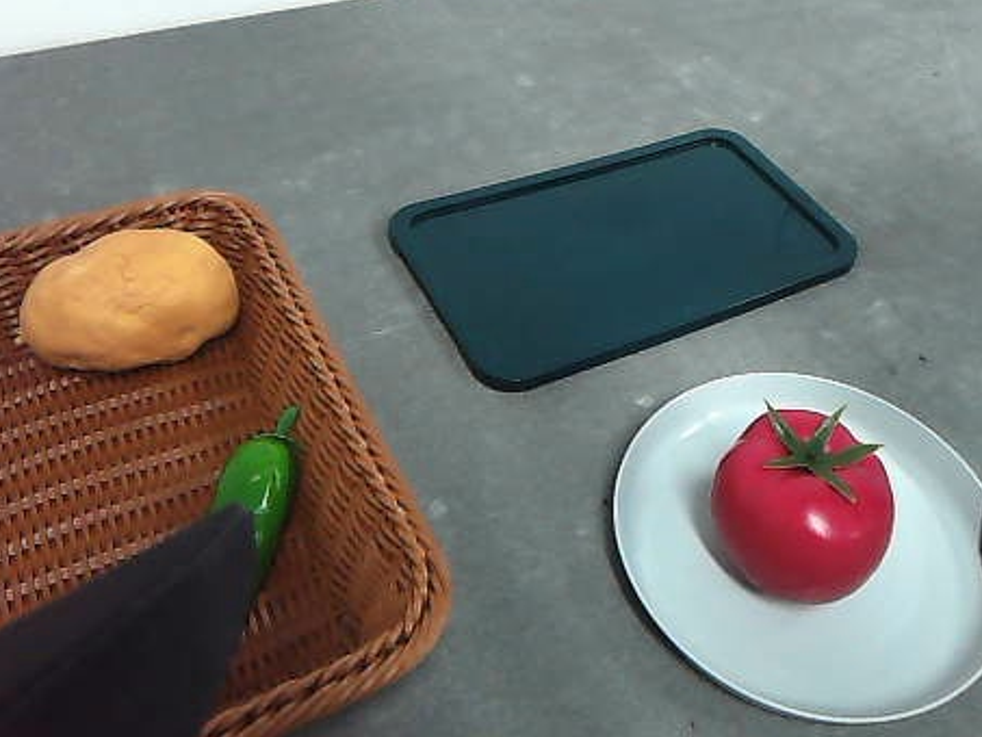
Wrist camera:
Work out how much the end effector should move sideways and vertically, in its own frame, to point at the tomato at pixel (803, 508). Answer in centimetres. 7.4 cm right, 15.9 cm down.
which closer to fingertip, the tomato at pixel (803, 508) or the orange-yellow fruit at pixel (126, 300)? The tomato.
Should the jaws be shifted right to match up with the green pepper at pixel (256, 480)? Nope.
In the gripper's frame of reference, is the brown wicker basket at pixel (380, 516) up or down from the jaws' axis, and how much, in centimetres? 15.0 cm down.
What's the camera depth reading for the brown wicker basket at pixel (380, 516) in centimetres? 39.1 cm.
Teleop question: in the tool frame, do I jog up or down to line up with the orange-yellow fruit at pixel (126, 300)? Down.
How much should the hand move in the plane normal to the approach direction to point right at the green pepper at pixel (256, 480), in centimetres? 15.5 cm left, 15.0 cm down.
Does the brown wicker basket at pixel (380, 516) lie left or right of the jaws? Left.
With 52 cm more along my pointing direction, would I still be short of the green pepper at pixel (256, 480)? Nope.
